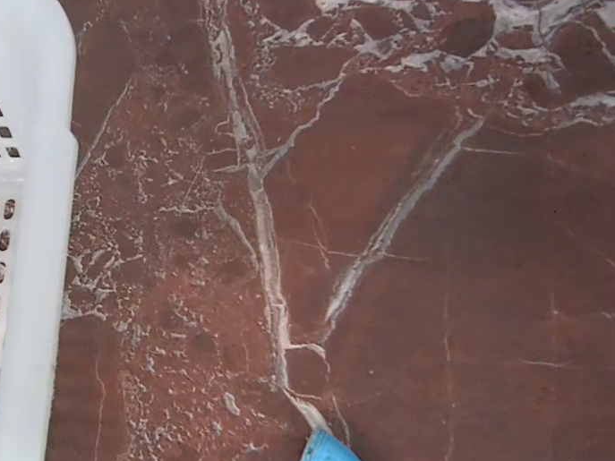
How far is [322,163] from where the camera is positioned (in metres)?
0.307

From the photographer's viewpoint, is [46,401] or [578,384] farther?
[578,384]

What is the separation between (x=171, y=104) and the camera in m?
0.309

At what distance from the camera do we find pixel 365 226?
299 millimetres

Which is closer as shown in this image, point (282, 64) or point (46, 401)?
point (46, 401)

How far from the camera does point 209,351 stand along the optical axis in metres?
0.275

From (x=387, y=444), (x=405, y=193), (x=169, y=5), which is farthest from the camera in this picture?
(x=169, y=5)

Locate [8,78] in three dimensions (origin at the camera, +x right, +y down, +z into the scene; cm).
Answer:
(-12.1, -6.0, 22.9)

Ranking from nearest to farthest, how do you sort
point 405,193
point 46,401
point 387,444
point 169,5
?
point 46,401 < point 387,444 < point 405,193 < point 169,5

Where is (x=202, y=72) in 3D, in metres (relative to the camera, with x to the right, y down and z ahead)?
(-0.055, -0.076, 0.316)

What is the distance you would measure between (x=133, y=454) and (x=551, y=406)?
0.171 metres

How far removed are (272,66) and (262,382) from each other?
14.7 cm

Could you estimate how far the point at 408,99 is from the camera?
32.0cm

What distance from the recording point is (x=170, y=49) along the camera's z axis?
31.8 cm

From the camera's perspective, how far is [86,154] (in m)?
0.297

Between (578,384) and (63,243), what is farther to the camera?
(578,384)

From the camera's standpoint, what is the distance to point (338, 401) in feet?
0.902

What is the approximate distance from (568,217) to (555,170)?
2.1 cm

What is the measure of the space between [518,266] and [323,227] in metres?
0.080

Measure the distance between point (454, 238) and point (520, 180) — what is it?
38 mm

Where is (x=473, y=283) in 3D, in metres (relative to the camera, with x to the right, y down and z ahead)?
(0.065, 0.022, 0.296)

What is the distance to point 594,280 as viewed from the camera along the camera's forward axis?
0.989 ft

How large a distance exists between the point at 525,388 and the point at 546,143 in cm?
10.2
